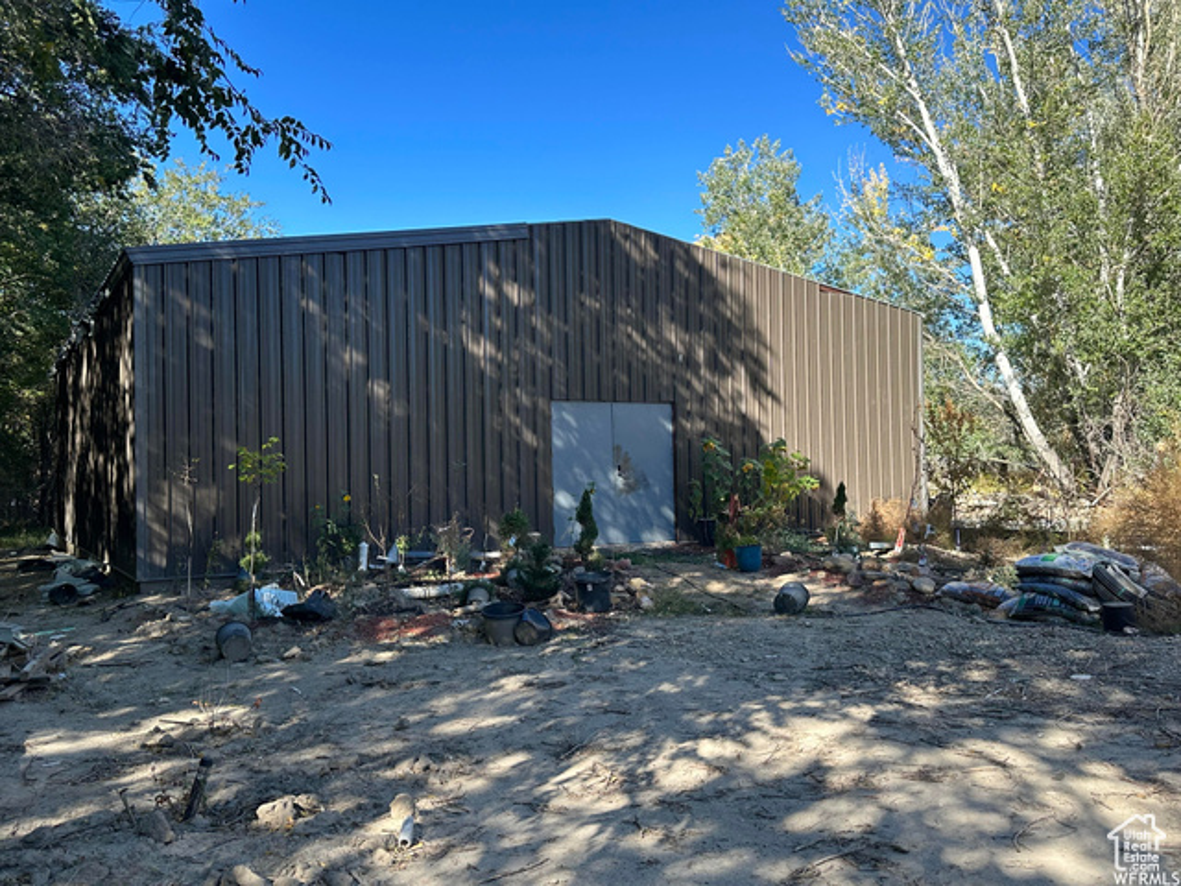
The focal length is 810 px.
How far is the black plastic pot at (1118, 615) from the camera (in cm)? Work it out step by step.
Endpoints: (1100, 617), (1137, 617)
Actual size ≈ 30.1 cm
Apparent size = 1137 − 1100 = 37 px
Distance from the camera = focal length × actual size / apparent size = 810 × 30.1 / 37 = 658.9 cm
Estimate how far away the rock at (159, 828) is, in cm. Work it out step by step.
Endpoints: (138, 830), (173, 830)
Actual size ≈ 14.3 cm
Apparent size = 173 − 138 = 35 px
Distance from the camera = focal length × actual size / apparent size = 810 × 14.3 / 35 = 330.9 cm
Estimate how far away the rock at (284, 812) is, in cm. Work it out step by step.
Endpoints: (255, 824), (319, 800)
Actual size ≈ 29.2 cm
Apparent size = √((319 − 255)² + (824 − 800)²) = 68 px
Distance from the camera = focal length × actual size / apparent size = 810 × 29.2 / 68 = 347.8 cm
